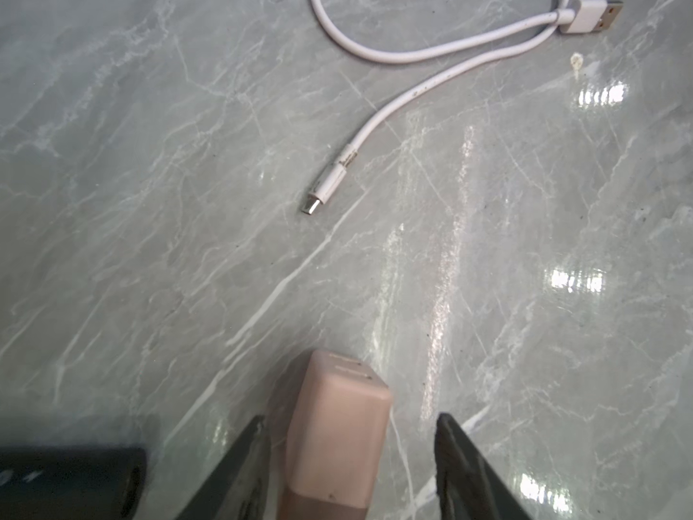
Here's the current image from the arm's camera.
Along the optical axis, what's the offset from the spot at (x=263, y=514) to the spot at (x=638, y=331)?
a) 2 inches
b) 3 inches
c) 5 inches
d) 7 inches
Answer: b
The spot at (x=313, y=401) from the spot at (x=263, y=514), distance? Round it.
Answer: 1 inch
Given the spot at (x=70, y=447) and the spot at (x=561, y=132), return the one farther from the camera.
a) the spot at (x=70, y=447)
b) the spot at (x=561, y=132)
Answer: b
The spot at (x=561, y=132) and the spot at (x=298, y=238): distance?
a) 6 inches
b) 24 inches
c) 12 inches
d) 48 inches
Answer: a
